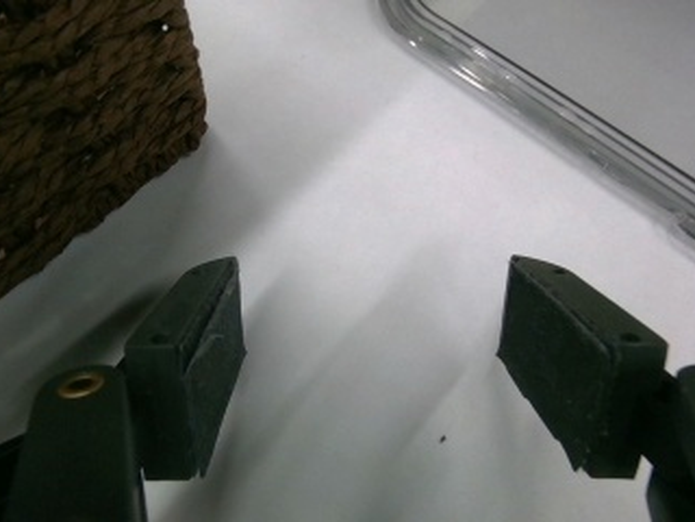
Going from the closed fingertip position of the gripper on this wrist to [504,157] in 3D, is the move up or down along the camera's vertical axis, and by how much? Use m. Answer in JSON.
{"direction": "up", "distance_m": 0.039}

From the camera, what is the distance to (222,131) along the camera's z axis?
0.445 feet

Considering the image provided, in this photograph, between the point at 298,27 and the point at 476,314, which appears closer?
the point at 476,314

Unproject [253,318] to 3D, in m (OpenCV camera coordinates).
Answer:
(-0.023, 0.014, 0.115)

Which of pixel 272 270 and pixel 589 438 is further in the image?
pixel 272 270

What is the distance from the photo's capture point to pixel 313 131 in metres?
0.140

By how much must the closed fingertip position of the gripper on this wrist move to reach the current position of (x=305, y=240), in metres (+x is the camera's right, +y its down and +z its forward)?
(-0.016, -0.013, 0.011)

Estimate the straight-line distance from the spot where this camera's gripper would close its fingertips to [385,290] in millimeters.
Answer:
9

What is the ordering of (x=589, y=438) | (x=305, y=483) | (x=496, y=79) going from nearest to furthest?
(x=589, y=438), (x=305, y=483), (x=496, y=79)

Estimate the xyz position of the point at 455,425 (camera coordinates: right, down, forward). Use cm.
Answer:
(2.5, 3.8, 11.0)

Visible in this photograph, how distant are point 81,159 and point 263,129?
0.172 feet

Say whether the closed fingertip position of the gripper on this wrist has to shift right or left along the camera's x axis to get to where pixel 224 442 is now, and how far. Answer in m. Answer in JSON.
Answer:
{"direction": "left", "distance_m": 0.032}

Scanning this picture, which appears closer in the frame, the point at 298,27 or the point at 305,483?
the point at 305,483

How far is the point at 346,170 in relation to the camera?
0.444 feet

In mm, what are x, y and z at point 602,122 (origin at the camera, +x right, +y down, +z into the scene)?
(80, -44, 151)

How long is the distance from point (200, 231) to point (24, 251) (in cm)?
4.0

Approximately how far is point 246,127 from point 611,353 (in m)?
0.110

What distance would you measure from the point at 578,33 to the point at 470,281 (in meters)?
0.109

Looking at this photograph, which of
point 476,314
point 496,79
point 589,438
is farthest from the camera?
point 496,79

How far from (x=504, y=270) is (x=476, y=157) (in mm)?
37

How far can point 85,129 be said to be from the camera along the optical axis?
9.5 centimetres

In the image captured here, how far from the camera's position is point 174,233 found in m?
0.121

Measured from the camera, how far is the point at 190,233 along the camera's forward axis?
121 millimetres

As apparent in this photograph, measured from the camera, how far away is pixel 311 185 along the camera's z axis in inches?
5.19

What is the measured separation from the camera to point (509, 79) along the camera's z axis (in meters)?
0.156

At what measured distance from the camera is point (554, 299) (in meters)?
0.078

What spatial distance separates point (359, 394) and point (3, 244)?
0.279ft
